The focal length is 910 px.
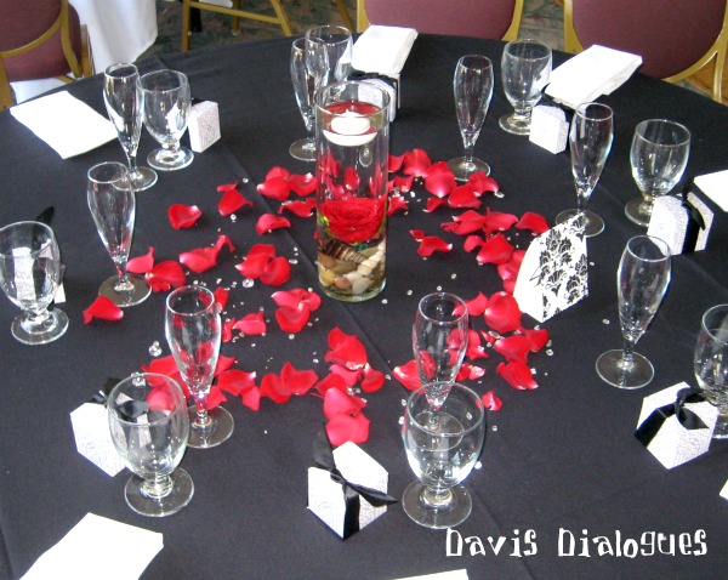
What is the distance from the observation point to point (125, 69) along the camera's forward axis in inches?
69.9

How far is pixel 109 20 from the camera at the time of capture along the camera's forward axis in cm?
320

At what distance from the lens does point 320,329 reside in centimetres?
145

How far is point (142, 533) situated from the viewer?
1.12m

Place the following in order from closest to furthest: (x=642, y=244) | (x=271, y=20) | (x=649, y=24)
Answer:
(x=642, y=244)
(x=649, y=24)
(x=271, y=20)

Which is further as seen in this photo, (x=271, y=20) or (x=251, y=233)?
(x=271, y=20)

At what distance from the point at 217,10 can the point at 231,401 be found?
8.63 feet

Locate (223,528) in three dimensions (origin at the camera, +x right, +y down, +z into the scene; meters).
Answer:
(-0.17, 0.30, 1.13)

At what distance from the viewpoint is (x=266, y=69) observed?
2121 millimetres

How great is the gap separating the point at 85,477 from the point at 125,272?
0.43 metres

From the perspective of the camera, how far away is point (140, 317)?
4.78 ft

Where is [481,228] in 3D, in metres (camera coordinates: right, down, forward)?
(0.21, -0.11, 1.66)

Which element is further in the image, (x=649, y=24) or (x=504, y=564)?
(x=649, y=24)

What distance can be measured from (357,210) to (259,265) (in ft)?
0.74

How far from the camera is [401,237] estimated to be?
1.65 m

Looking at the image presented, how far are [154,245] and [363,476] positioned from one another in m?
0.67

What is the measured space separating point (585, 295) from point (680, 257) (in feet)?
0.70

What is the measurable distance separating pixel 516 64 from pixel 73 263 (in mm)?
943

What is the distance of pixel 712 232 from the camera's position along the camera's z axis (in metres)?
1.65

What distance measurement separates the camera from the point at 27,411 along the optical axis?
4.22ft

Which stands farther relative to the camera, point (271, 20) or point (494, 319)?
point (271, 20)

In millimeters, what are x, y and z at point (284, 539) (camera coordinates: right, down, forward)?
(-98, 307, 1122)

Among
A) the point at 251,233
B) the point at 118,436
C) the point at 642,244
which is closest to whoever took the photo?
the point at 118,436
